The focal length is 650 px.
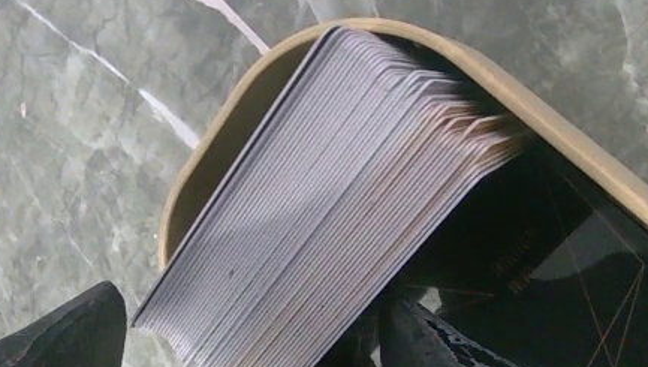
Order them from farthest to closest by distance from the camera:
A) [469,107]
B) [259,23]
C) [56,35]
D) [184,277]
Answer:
1. [56,35]
2. [259,23]
3. [184,277]
4. [469,107]

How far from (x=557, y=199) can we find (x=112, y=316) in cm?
10.8

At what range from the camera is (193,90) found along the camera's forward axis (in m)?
0.208

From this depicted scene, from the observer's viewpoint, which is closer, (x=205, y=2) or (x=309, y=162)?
(x=309, y=162)

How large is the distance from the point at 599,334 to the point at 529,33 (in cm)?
7.6

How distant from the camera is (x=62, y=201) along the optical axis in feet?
0.780

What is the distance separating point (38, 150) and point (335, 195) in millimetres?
156

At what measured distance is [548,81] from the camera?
0.168m

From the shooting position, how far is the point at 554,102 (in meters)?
0.168

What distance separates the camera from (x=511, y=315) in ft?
0.542

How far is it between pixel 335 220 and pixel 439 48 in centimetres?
3.9

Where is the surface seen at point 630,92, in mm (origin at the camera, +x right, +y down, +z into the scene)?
(73, -22, 161)

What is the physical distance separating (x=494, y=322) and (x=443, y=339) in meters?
0.061

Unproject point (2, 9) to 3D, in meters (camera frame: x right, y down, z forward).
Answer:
(-0.120, -0.065, 0.235)

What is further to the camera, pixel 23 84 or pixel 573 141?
pixel 23 84

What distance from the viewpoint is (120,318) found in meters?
0.141

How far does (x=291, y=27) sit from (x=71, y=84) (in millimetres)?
89

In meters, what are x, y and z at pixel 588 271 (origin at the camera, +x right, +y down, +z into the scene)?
(0.064, 0.022, 0.160)

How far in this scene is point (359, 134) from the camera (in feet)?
0.413

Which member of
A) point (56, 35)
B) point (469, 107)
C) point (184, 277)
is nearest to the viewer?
point (469, 107)

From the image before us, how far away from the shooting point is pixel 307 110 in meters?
0.130

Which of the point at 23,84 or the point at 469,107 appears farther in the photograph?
the point at 23,84

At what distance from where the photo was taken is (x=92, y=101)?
0.738 ft
